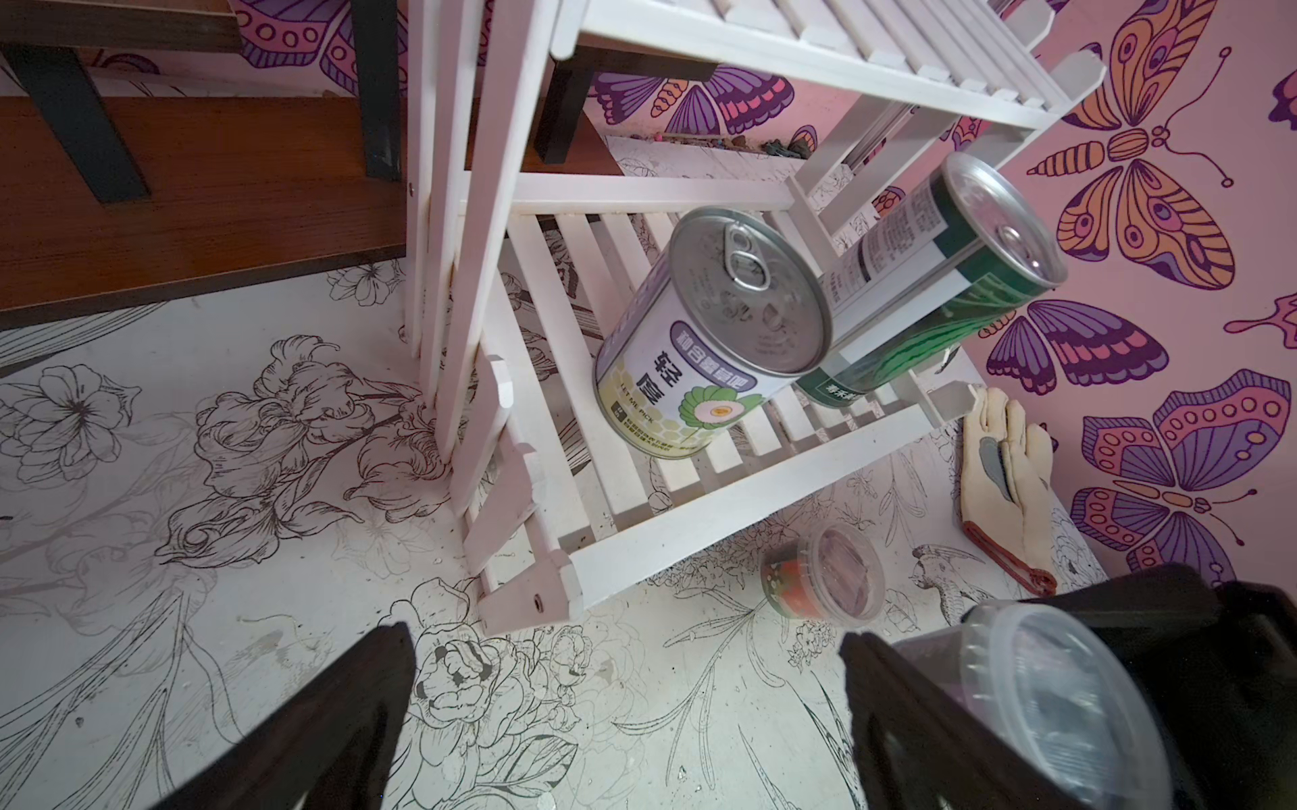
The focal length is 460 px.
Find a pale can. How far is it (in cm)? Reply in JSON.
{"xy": [723, 330], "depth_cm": 16.1}
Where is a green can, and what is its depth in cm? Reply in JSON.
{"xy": [961, 254], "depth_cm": 19.7}
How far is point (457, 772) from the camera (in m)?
0.246
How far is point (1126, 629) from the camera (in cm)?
17.3
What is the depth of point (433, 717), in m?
0.251
